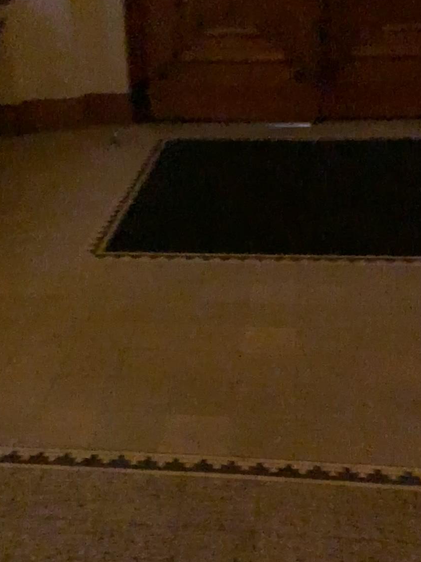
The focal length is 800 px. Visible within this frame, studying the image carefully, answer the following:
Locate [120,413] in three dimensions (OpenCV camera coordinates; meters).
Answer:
(-0.28, 0.41, 2.45)

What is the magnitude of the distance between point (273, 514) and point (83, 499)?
0.50m

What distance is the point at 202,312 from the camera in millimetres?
3071

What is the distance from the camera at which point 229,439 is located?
7.59ft

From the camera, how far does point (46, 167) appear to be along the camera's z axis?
4.90 meters

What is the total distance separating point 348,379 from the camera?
260 centimetres

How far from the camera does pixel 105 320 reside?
3028 mm

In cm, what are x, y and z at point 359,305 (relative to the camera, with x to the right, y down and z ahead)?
(58, 9, 311)

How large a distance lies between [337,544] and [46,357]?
129 centimetres

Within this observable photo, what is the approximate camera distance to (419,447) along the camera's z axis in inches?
89.3

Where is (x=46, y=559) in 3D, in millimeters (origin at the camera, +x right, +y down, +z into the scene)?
(-393, 665, 1868)

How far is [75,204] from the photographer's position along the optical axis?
4.26 meters

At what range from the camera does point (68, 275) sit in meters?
3.42

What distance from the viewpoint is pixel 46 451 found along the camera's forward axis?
2279 millimetres
